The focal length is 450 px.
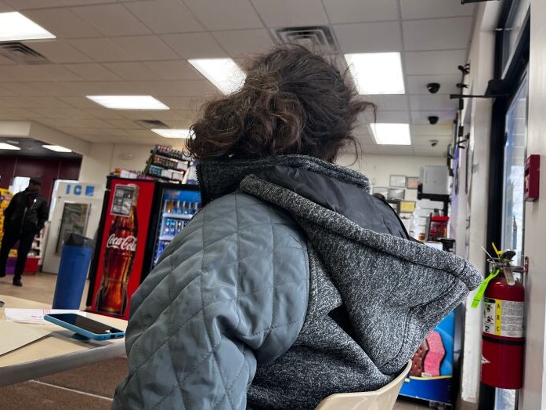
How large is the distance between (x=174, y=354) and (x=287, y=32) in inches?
164

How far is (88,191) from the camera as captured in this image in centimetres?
845

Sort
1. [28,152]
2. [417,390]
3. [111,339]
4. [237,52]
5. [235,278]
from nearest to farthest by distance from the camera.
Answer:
[235,278] → [111,339] → [417,390] → [237,52] → [28,152]

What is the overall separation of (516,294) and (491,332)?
5.8 inches

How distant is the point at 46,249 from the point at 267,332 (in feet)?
28.7

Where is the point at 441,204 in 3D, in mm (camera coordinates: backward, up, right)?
(-6201, 11, 2314)

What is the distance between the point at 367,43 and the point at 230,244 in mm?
4208

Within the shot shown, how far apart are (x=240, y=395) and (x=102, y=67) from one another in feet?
19.5

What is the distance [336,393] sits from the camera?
25.9 inches

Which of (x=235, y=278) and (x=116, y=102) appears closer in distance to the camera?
(x=235, y=278)

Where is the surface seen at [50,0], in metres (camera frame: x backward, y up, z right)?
(-4.18, 1.93, -2.10)

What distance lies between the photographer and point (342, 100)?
0.88 m

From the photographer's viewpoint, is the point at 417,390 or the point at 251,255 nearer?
the point at 251,255

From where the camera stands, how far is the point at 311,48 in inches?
41.3

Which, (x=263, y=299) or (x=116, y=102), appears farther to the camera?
(x=116, y=102)

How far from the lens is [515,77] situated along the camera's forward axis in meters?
2.26

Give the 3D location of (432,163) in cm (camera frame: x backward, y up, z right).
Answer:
(-856, 79, 303)

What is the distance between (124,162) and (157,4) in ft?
22.2

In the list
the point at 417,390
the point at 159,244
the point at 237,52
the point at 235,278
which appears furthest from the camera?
the point at 237,52

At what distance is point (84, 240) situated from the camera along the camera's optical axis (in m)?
2.01

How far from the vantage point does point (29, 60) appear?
5.76 meters

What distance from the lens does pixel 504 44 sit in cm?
285

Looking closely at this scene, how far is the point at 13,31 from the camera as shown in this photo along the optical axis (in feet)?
16.4
